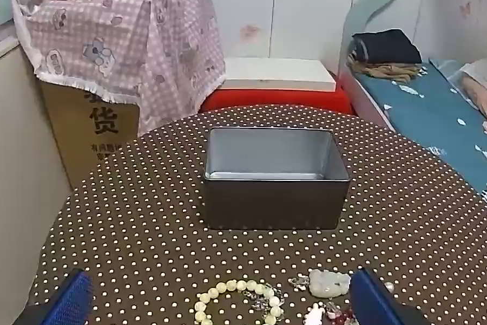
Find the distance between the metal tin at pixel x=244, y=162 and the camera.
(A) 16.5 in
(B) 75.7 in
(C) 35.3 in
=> A
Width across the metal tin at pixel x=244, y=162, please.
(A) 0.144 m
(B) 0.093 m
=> A
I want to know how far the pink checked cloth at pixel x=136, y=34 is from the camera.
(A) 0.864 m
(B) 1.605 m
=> A
